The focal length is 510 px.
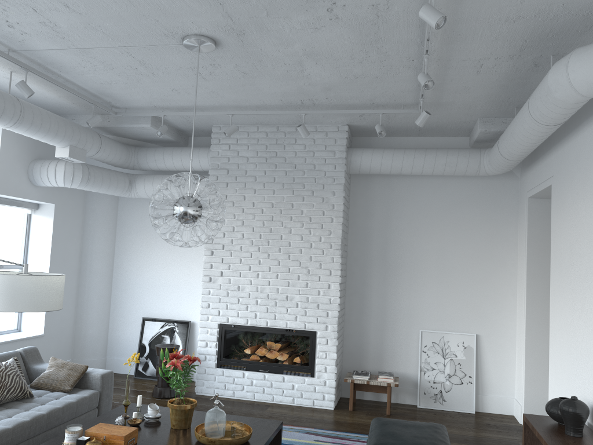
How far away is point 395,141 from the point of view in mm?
6384

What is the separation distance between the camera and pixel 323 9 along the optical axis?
10.7 feet

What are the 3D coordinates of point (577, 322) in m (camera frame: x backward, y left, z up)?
(-3.87, -2.12, -0.75)

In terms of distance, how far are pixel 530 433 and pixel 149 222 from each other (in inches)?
204

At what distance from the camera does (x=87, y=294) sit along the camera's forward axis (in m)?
6.79

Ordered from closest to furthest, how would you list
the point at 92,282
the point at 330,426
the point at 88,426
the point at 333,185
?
the point at 88,426 → the point at 330,426 → the point at 333,185 → the point at 92,282

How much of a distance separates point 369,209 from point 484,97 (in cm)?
206

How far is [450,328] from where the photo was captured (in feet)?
19.9

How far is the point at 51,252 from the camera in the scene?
6.26 meters

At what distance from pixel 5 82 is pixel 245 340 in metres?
3.68

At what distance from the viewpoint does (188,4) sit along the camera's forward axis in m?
3.31

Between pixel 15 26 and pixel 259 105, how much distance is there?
2.34 m

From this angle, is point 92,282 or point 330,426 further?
point 92,282

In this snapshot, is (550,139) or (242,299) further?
(242,299)

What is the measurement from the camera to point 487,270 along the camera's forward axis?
19.8 feet

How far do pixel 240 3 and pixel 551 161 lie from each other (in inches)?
126

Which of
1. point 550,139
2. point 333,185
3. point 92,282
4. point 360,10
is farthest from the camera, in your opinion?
point 92,282

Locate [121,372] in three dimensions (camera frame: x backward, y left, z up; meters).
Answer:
(-6.86, 2.34, -2.01)

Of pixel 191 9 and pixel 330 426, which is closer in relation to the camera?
pixel 191 9

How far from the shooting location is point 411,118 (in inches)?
219

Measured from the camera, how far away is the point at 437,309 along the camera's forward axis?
241 inches

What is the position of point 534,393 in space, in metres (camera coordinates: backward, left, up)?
(-5.46, -2.53, -1.81)

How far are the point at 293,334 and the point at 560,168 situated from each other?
10.6 ft
